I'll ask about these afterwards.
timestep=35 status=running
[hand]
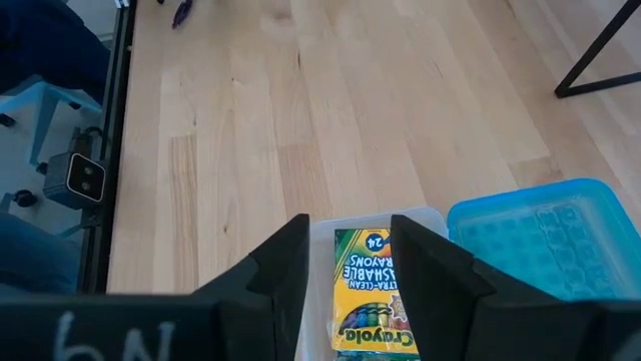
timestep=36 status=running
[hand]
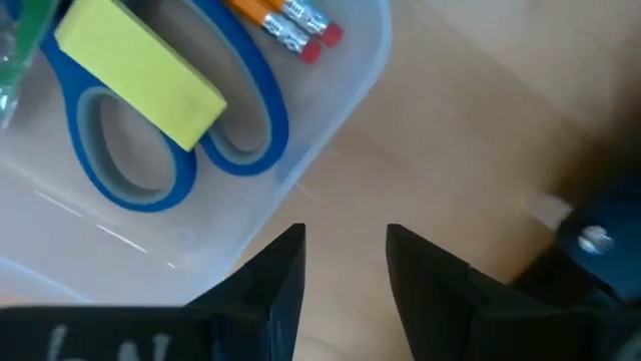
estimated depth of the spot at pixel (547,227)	5.2 inches.
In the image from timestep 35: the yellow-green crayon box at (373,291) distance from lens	10.2 inches.
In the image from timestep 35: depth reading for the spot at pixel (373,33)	17.0 inches.
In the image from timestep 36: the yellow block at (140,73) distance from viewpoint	3.8 inches.
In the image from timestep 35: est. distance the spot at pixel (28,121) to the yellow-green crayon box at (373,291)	60.2 inches.
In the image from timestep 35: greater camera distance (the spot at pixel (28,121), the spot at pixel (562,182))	The spot at pixel (28,121).
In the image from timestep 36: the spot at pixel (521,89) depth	4.4 inches.
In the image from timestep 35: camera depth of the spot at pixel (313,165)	14.0 inches.
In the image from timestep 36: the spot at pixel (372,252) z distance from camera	5.4 inches.
